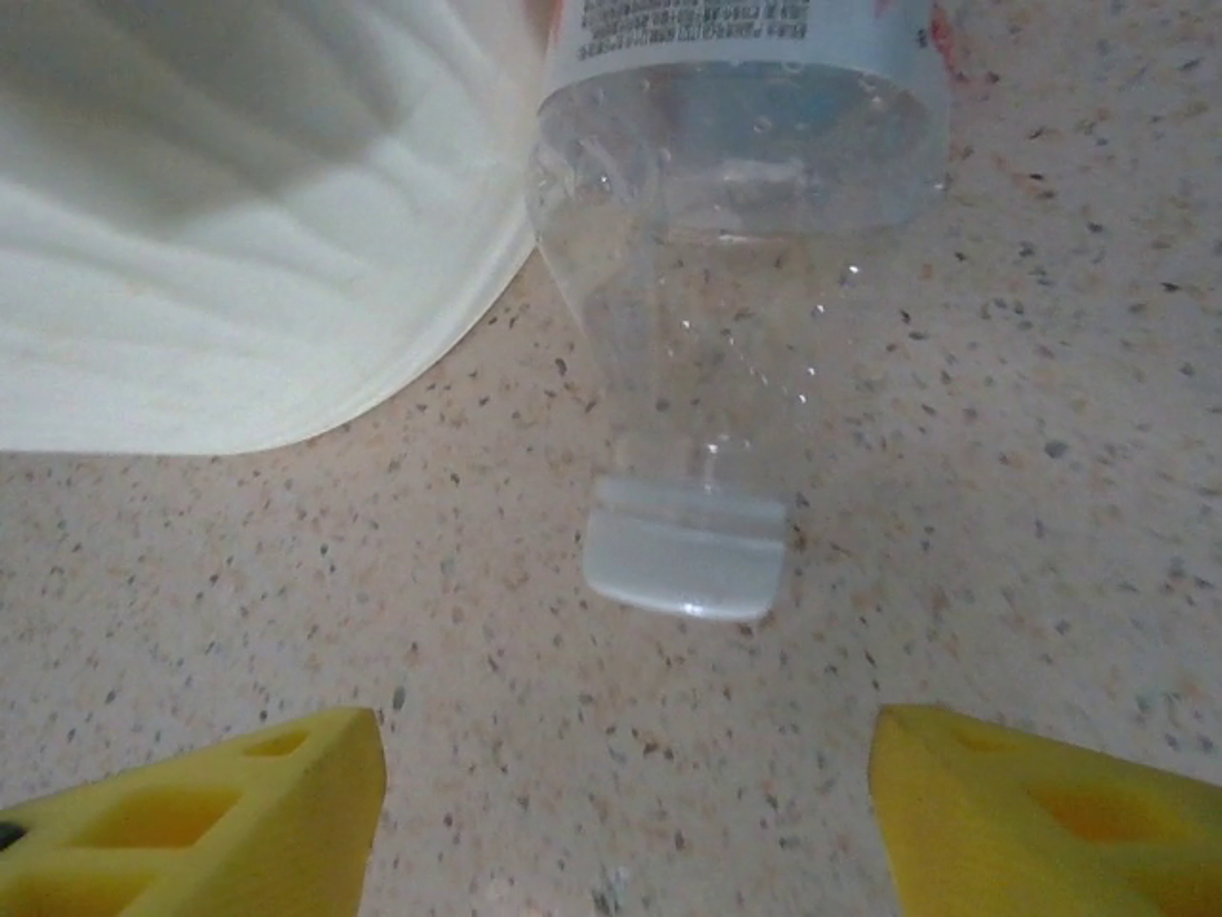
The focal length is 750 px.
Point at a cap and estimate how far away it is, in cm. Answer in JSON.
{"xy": [688, 562], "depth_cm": 11.0}
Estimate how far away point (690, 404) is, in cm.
11.5
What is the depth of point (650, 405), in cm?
11.9
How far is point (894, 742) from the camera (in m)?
0.09
